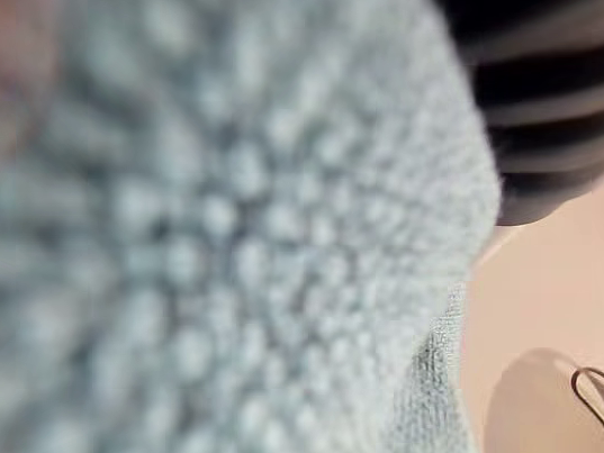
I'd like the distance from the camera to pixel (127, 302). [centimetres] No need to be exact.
9

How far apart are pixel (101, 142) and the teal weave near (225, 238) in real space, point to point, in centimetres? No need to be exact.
4

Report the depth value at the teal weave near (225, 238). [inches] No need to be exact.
4

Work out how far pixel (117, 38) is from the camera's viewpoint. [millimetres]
77

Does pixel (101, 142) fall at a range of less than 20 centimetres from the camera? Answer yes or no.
yes

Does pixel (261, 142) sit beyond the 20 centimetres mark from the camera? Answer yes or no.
no

